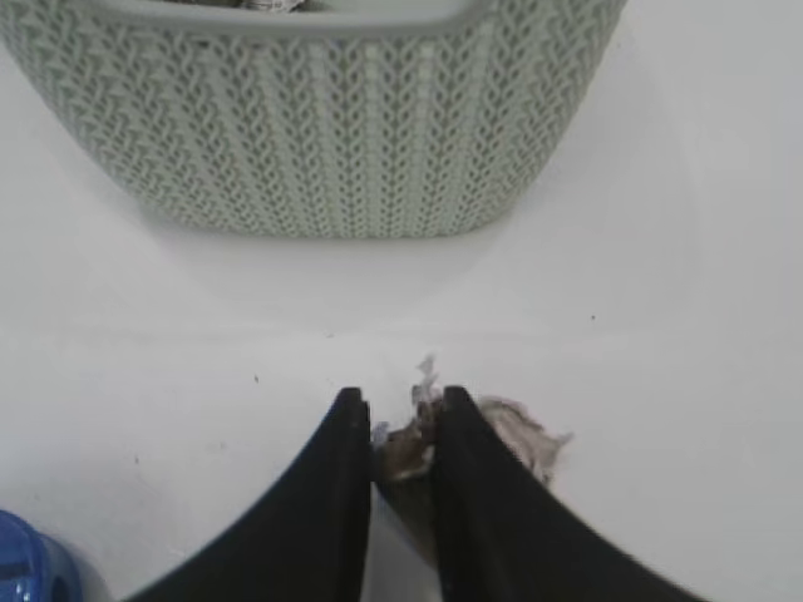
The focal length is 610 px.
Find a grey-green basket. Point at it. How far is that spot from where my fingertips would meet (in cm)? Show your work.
Where the fingertips would meet: pixel (397, 406), depth ≈ 12.1 cm
Grey-green basket: pixel (315, 139), depth ≈ 13.9 cm
Ahead = object depth − fingertip depth = 13.9 − 12.1 = 1.8 cm
Right of the fingertips ≈ -1.9 cm
Down from the fingertips ≈ -5.6 cm
Distance = √(ahead² + right² + down²) = √(1.8² + (-1.9)² + (-5.6)²) = 6.2 cm
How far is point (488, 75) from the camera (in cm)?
12.5
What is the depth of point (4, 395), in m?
0.15
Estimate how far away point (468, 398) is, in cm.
11.2
